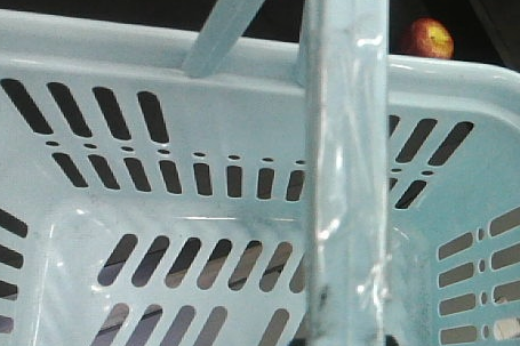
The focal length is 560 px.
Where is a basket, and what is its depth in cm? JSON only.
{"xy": [151, 209], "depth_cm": 32.8}
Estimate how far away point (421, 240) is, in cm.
34.3
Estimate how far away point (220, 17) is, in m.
0.179
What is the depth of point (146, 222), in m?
0.327
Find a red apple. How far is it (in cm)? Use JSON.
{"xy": [425, 38], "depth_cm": 75.2}
